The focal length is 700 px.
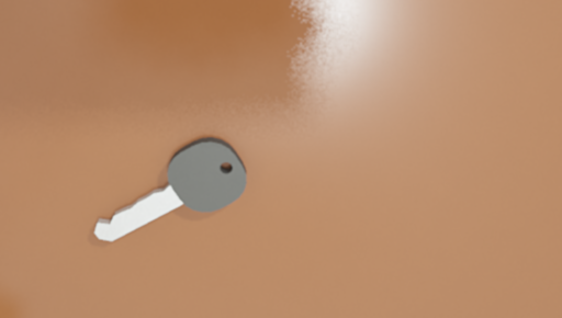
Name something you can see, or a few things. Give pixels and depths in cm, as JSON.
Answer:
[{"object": "key", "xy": [186, 186], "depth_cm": 21.9}]

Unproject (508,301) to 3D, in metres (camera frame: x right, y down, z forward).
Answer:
(0.079, 0.050, 0.249)

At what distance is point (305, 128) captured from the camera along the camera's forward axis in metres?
0.22

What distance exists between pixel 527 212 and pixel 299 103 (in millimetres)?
85

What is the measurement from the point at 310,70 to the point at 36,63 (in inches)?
3.18

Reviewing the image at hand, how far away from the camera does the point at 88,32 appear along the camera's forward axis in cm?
20.0

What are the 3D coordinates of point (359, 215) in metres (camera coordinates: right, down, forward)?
(0.026, 0.019, 0.231)

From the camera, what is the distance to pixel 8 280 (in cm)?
23.5

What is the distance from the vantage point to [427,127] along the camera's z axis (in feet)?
0.72

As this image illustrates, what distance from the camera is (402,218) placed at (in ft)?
0.76

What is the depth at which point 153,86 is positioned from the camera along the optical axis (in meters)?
0.21

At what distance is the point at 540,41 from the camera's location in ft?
0.68

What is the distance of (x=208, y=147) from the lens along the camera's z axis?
21.3 centimetres
